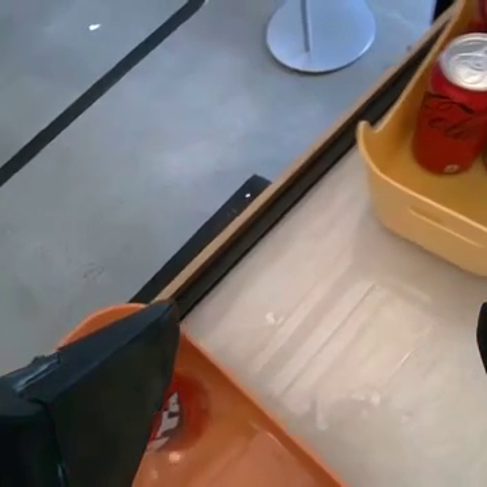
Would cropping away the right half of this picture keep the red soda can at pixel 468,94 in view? no
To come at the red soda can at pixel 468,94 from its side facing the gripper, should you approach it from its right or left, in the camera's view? left
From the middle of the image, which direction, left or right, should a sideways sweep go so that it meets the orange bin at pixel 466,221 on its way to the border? right
